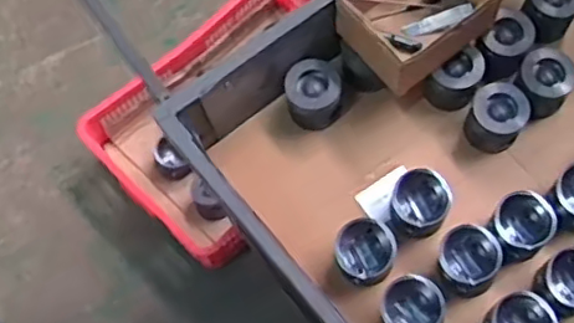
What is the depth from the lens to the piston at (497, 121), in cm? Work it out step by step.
Opposite edges: (497, 81), (497, 153)
Real size across the line of sight ~ 10.8 cm
Size in pixels = 153 - 81 = 72 px
Focal length ~ 700 px
Distance from the camera = focal length * real size / size in pixels = 700 * 10.8 / 72 = 105.0 cm
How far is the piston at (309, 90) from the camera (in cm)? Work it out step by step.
Opposite edges: (312, 58), (312, 130)
Real size across the line of sight ~ 11.0 cm
Size in pixels = 130 - 58 = 72 px
Distance from the camera = focal length * real size / size in pixels = 700 * 11.0 / 72 = 106.9 cm
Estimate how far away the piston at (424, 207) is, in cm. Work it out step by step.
Opposite edges: (420, 168), (420, 238)
Real size across the line of sight ~ 10.4 cm
Size in pixels = 238 - 168 = 70 px
Distance from the camera = focal length * real size / size in pixels = 700 * 10.4 / 70 = 104.0 cm
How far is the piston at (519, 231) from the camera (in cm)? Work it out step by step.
Opposite edges: (508, 194), (537, 252)
Real size across the line of sight ~ 9.4 cm
Size in pixels = sqrt((537 - 508)**2 + (252 - 194)**2) = 65 px
Distance from the camera = focal length * real size / size in pixels = 700 * 9.4 / 65 = 101.2 cm
